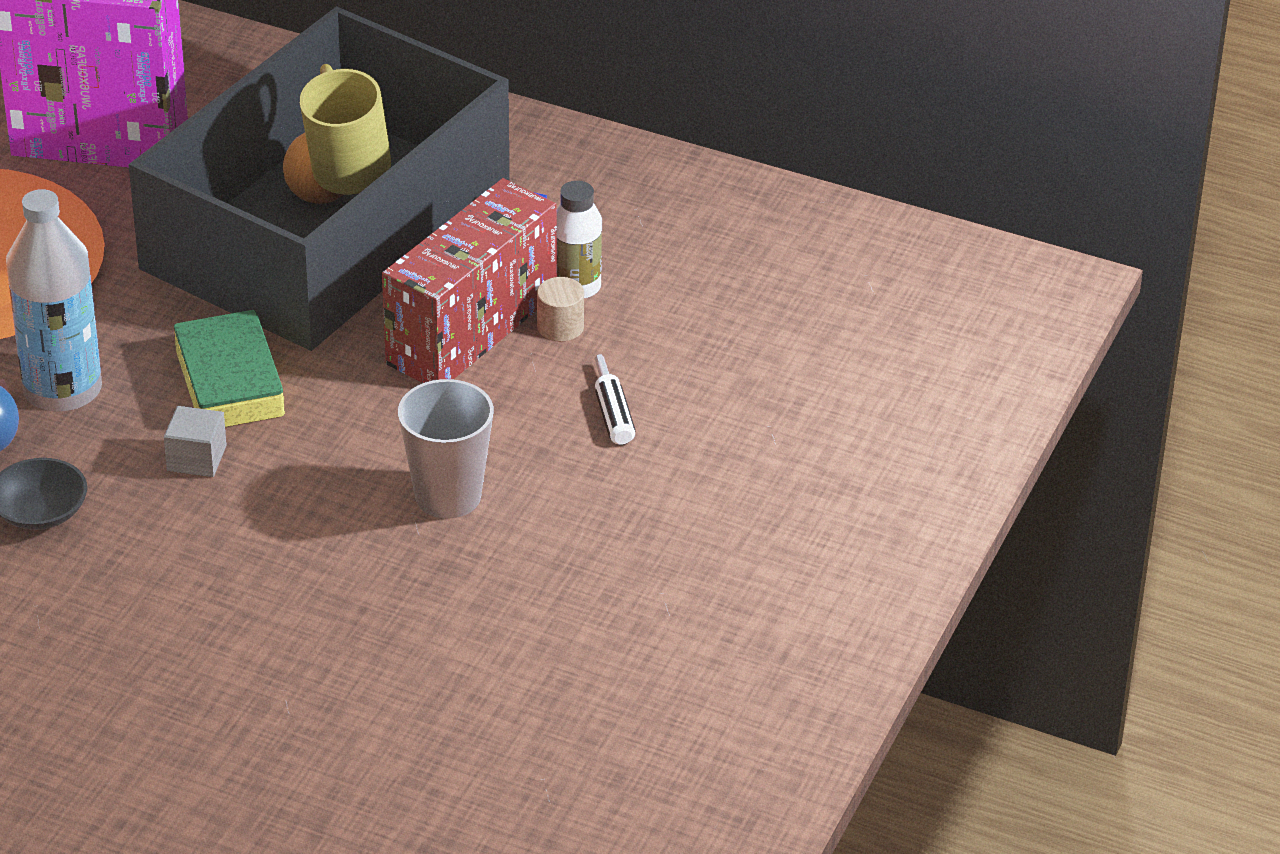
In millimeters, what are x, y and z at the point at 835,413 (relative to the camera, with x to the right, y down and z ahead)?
(171, -12, 3204)

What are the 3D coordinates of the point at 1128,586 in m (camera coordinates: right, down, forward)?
(0.507, 0.165, 3.801)

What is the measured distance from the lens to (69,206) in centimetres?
338.6

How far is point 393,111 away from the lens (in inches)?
136.75

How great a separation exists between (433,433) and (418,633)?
7.84 inches

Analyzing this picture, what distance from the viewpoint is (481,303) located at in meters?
3.215

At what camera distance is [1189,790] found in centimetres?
392.6

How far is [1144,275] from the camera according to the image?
3.540 m

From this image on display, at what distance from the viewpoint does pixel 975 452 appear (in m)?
3.168

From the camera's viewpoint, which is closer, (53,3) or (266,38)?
(53,3)

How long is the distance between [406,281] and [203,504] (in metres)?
0.262

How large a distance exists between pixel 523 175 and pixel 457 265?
291 mm

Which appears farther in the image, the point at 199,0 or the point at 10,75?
the point at 199,0

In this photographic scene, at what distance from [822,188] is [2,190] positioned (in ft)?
2.511

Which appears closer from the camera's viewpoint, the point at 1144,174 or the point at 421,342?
the point at 421,342

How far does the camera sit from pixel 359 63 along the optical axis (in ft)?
11.363

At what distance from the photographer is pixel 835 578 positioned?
10.000 feet

